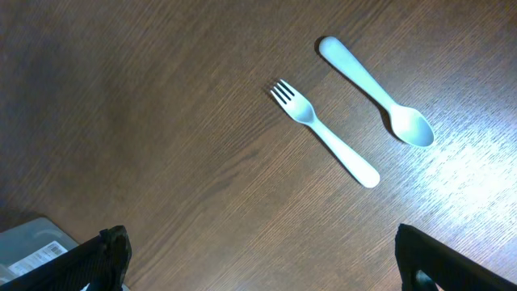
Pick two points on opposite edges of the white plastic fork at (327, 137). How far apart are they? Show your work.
Actual size ≈ 16.1 cm
Edges: (275, 84), (375, 185)
Size in the image = sqrt((375 - 275)^2 + (185 - 84)^2) = 142 px
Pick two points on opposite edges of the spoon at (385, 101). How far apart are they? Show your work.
Actual size ≈ 16.1 cm
Edges: (323, 39), (429, 145)
Size in the image = sqrt((429 - 323)^2 + (145 - 39)^2) = 150 px
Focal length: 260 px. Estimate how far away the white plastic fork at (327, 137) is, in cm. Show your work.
Depth = focal length * actual size / size in the image = 260 * 16.1 / 142 = 29.5 cm
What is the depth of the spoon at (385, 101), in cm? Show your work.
Depth = focal length * actual size / size in the image = 260 * 16.1 / 150 = 27.9 cm
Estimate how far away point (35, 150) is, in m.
0.332
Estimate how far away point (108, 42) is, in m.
0.304
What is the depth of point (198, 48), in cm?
29.6
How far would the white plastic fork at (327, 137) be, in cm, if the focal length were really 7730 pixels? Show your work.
Depth = focal length * actual size / size in the image = 7730 * 16.1 / 142 = 876.4 cm
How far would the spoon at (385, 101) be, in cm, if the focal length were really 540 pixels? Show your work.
Depth = focal length * actual size / size in the image = 540 * 16.1 / 150 = 58.0 cm
